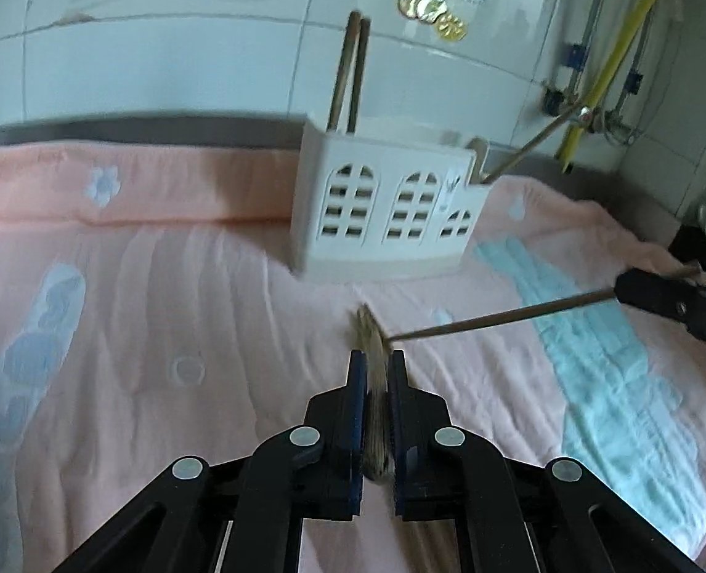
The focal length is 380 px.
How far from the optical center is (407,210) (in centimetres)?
33.7

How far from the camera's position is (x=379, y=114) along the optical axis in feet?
1.408

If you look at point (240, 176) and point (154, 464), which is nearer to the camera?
point (154, 464)

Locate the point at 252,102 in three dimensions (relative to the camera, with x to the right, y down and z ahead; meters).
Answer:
(-0.114, -0.202, 0.376)

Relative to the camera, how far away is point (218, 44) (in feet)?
1.052

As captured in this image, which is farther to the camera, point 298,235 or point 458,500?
point 298,235

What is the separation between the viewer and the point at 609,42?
1.362 feet

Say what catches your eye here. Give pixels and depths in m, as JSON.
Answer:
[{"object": "white utensil holder", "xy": [387, 210], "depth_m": 0.332}, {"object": "pink towel", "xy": [159, 312], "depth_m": 0.282}]

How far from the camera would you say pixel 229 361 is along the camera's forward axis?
263 mm

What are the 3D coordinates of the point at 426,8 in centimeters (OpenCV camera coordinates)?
(8.0, -32.3, 34.9)

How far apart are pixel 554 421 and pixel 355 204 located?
0.824ft

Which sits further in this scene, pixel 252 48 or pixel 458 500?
pixel 252 48

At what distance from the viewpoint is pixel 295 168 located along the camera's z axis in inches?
15.56

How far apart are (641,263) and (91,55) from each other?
80.7cm

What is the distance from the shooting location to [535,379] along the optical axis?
11.97 inches

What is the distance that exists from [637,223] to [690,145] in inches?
7.69

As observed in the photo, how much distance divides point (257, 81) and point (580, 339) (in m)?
0.454

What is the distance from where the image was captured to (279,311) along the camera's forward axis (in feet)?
1.034
